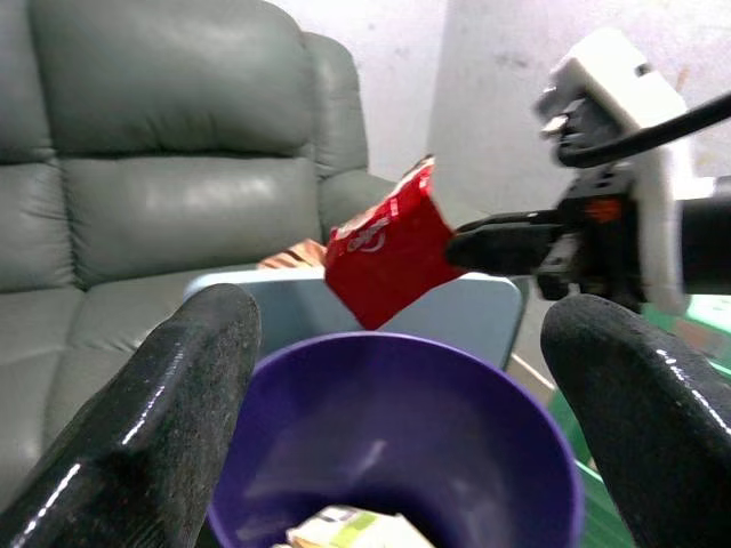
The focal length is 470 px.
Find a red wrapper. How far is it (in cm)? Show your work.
Position in the image: (384, 257)
Opposite edges: (370, 209), (432, 288)
Size in the image = √((432 - 370)² + (288 - 209)²) = 100 px
Real size ≈ 6.9 cm
Distance from the camera = focal length × real size / size in the image = 470 × 6.9 / 100 = 32.4 cm
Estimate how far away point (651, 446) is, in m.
0.069
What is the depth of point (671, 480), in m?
0.065
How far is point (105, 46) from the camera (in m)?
0.855
